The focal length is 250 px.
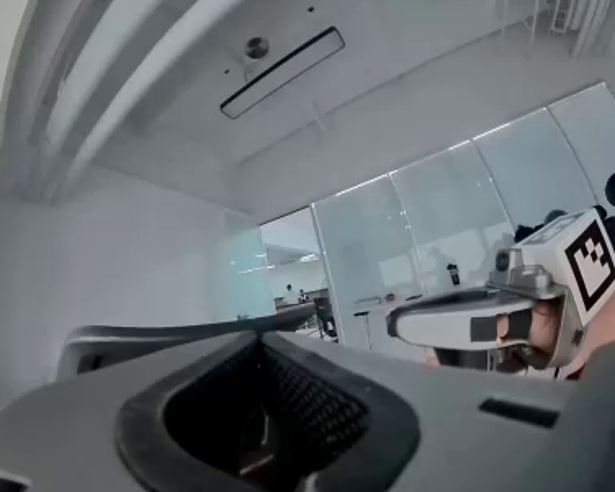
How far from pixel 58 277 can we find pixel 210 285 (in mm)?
1673

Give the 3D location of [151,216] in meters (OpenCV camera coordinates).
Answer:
(-1.678, -0.295, 2.311)

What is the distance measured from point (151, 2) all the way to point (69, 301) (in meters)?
2.15

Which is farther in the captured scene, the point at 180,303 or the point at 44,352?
the point at 180,303

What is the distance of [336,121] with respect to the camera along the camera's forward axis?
322.7 cm

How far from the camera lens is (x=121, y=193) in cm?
203.0

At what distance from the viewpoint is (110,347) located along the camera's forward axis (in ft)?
0.50

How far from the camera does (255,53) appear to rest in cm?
204.1

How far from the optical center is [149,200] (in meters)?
2.32

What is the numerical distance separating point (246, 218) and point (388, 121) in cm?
249.1

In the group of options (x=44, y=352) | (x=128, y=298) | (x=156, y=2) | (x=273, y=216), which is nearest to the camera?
(x=156, y=2)

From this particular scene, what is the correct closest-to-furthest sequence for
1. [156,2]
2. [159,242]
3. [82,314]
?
[156,2], [82,314], [159,242]

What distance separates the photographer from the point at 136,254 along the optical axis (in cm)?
207.9

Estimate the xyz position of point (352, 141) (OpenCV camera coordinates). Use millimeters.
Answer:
(638, -1390, 3166)

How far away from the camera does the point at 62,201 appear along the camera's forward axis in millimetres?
1470

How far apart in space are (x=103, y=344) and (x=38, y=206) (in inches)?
91.14

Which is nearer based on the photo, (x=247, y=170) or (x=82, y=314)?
(x=82, y=314)

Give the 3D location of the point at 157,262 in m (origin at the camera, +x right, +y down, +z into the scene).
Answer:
(-1.542, 0.202, 2.276)

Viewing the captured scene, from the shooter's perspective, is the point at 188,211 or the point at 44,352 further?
the point at 188,211

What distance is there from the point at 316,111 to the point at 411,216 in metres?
1.88

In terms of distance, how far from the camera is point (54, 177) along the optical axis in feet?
3.86

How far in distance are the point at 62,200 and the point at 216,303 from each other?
2.01m

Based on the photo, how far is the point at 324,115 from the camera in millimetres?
3277
